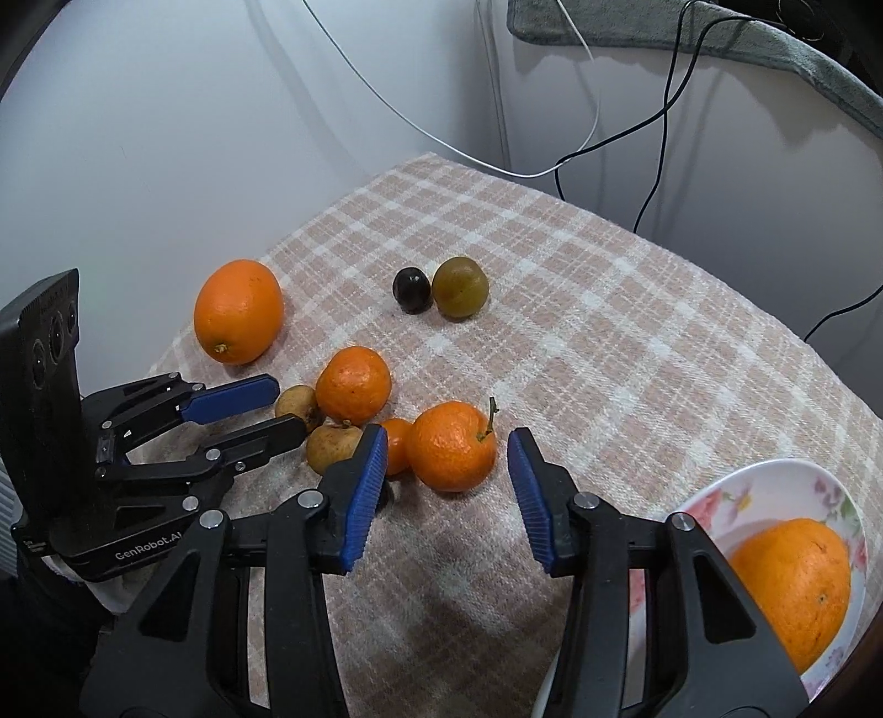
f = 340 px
Input: How wide is the stemmed mandarin, for grasping purposes (cm)? Return JSON.
Output: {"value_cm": 3.8}
